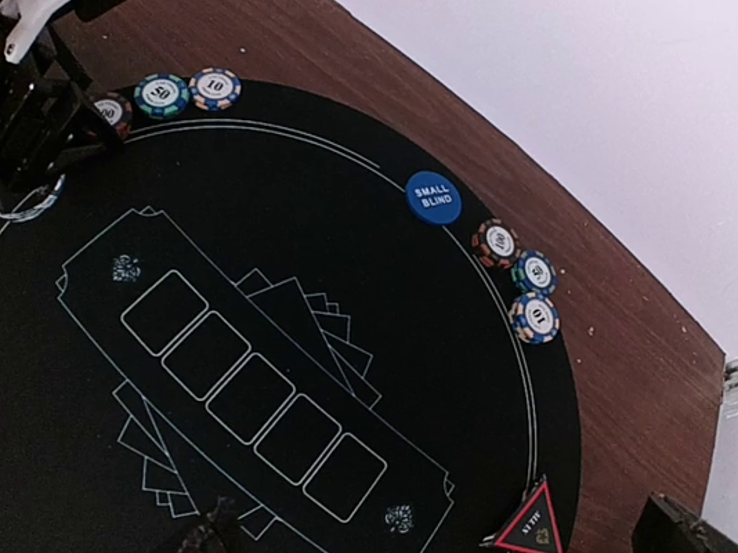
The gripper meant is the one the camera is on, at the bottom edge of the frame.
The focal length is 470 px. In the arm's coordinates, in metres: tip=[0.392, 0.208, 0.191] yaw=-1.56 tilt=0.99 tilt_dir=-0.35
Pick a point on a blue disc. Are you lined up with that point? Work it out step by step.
Blue disc: pixel (434, 198)
Spot straight below the gripper: (296, 516)
Offset right in the picture ~ 0.083 m
Offset up in the picture ~ 0.234 m
Picture right, in the arm's axes = (cos(yaw), sin(yaw)) = (cos(-1.56), sin(-1.56)) = (0.011, -1.000)
Picture up, in the arm's axes = (-sin(yaw), cos(yaw)) = (1.000, 0.011)
Move = offset right * picture right + offset up * picture up = 0.083 * (0.011, -1.000) + 0.234 * (1.000, 0.011) = (0.235, -0.080) m
Goal = tip + move = (0.392, 0.208) + (0.235, -0.080) = (0.627, 0.128) m
Length of the move = sqrt(0.235**2 + (-0.080)**2) = 0.248 m
Lined up (within 0.02 m)? 0.248 >= 0.02, so no
